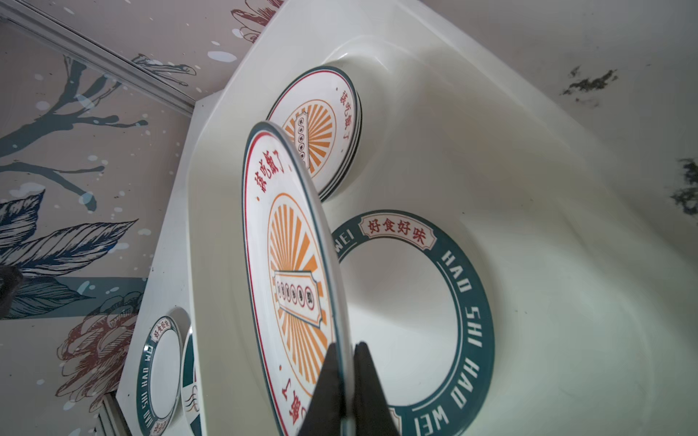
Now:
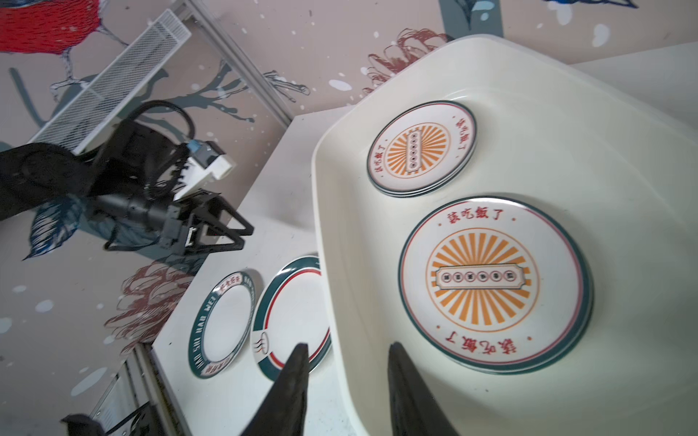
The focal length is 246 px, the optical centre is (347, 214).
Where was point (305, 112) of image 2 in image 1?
[204, 95]
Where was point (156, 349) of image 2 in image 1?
[119, 402]
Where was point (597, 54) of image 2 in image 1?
out of view
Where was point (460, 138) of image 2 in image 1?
[345, 122]
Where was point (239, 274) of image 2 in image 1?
[166, 318]
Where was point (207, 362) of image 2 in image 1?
[155, 419]
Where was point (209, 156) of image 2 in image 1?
moved
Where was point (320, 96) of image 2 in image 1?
[209, 73]
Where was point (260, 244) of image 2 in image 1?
[184, 276]
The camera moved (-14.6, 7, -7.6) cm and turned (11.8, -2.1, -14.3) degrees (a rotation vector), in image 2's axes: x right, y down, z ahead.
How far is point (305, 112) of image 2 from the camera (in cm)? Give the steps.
Same point in image 1: (204, 95)
Lens distortion: small, but non-square pixels can throw off triangulation
Depth by eye ≈ 78.8 cm
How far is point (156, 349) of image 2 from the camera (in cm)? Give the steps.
Same point in image 1: (119, 402)
Lens distortion: small, but non-square pixels can throw off triangulation
Depth by eye ≈ 56.8 cm
